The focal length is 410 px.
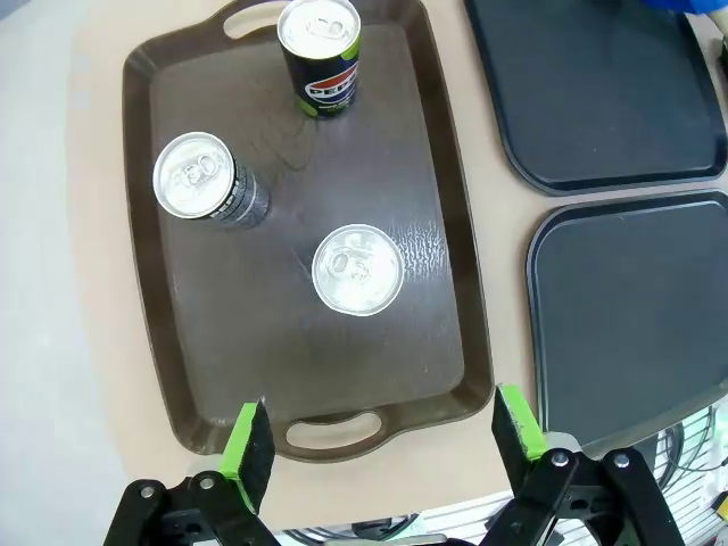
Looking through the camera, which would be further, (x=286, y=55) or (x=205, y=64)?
(x=205, y=64)

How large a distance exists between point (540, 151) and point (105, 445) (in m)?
0.533

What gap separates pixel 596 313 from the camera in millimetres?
361

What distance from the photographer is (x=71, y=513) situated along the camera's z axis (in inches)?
14.51

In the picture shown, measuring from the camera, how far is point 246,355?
35.0cm

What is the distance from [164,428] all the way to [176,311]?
122mm

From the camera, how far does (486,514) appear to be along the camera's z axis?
0.524 metres

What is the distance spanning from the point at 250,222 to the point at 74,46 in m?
0.311

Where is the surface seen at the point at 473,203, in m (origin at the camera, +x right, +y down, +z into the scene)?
(0.097, -0.066, 0.351)

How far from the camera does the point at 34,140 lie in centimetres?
32.9

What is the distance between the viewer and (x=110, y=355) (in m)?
0.348

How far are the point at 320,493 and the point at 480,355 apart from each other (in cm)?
20.3

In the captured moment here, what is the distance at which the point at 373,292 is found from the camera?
0.231m

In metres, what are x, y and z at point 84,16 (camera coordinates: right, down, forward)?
(-0.316, -0.297, 0.319)

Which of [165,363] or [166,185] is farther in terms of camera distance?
[165,363]

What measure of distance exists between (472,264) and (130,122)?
330mm

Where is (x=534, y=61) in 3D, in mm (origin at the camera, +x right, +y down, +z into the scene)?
(167, -212, 342)

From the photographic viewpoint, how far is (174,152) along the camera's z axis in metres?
0.221

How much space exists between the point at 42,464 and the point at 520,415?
0.545 meters

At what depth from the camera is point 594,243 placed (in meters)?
0.356
